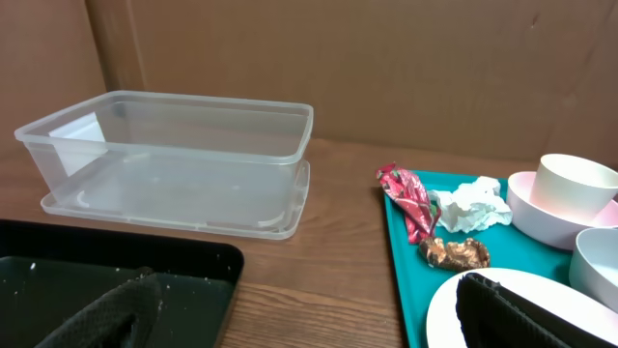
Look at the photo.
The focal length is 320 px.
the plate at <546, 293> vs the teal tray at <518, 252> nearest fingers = plate
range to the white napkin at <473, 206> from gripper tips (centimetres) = 33.1
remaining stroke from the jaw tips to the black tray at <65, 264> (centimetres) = 16.7
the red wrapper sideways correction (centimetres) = right 12.4
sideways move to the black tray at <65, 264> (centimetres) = left 24.4
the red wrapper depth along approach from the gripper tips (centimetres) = 31.4
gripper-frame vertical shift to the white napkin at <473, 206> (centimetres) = down 12.1
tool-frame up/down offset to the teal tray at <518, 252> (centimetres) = down 16.4
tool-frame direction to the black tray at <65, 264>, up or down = down
